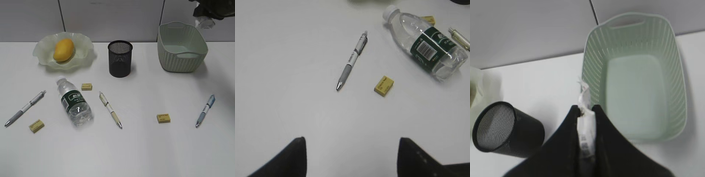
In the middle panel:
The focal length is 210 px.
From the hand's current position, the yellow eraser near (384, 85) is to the right.
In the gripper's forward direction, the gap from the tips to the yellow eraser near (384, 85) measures 25 cm.
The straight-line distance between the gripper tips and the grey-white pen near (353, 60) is 29 cm.
